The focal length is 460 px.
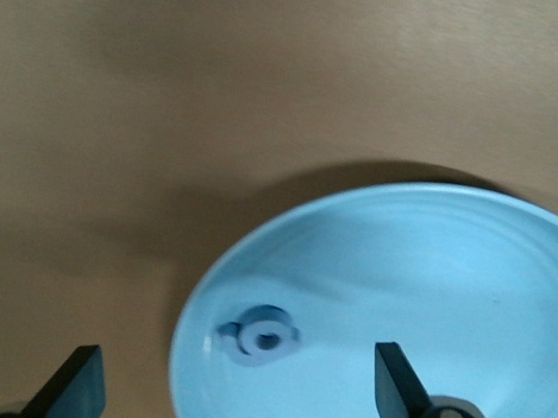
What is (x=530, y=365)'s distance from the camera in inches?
8.32

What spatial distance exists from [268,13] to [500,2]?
0.265ft

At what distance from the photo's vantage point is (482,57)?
0.537 ft

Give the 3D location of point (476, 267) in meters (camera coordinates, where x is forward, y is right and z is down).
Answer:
(0.193, 0.082, 0.024)

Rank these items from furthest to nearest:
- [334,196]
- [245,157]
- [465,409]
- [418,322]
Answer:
[418,322] → [245,157] → [334,196] → [465,409]

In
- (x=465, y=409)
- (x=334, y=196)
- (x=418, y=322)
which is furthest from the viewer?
(x=418, y=322)

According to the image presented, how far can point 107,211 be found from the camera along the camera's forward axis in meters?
0.200

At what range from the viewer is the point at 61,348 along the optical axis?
233mm

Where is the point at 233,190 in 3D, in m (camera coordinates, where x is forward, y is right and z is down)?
(0.191, -0.019, -0.008)

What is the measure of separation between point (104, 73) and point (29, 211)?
0.245ft

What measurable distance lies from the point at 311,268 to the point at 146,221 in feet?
0.243

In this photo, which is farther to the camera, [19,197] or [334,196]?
[19,197]

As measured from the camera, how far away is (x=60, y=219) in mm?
203

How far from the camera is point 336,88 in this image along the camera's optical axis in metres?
0.171

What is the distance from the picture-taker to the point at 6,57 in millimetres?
175

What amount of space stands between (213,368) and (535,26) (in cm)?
19.3

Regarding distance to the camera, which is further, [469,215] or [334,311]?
[334,311]

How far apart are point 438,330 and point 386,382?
0.083 metres

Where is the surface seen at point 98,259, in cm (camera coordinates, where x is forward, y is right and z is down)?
(21.0, -8.3, 2.3)

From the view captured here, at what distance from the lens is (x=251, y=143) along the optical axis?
0.182 metres

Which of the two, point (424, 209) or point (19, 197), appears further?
point (19, 197)

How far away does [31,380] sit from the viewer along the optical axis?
0.244 metres
